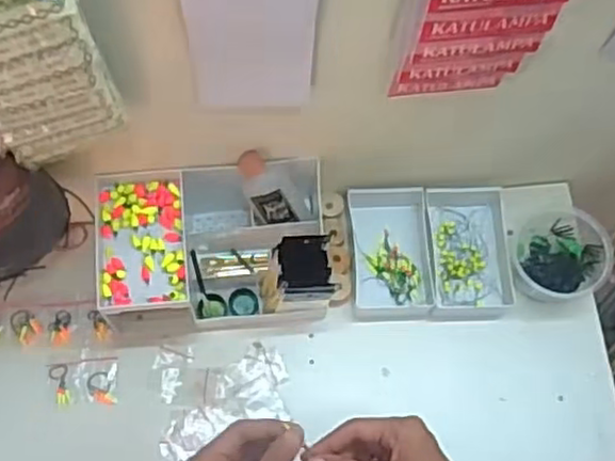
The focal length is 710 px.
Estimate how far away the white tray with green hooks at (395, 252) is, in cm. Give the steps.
Opposite edges: (387, 188), (395, 318)
Physical size ≈ 14.4 cm
Size in pixels = √((395 − 387)² + (318 − 188)²) = 130 px
Depth = focal length × physical size / size in pixels = 710 × 14.4 / 130 = 78.6 cm
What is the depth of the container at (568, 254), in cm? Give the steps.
Opposite edges: (512, 254), (613, 254)
Physical size ≈ 10.9 cm
Size in pixels = 613 − 512 = 101 px
Depth = focal length × physical size / size in pixels = 710 × 10.9 / 101 = 76.6 cm
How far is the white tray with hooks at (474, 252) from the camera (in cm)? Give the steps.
Opposite edges: (465, 187), (474, 318)
Physical size ≈ 14.4 cm
Size in pixels = √((474 − 465)² + (318 − 187)²) = 131 px
Depth = focal length × physical size / size in pixels = 710 × 14.4 / 131 = 78.0 cm
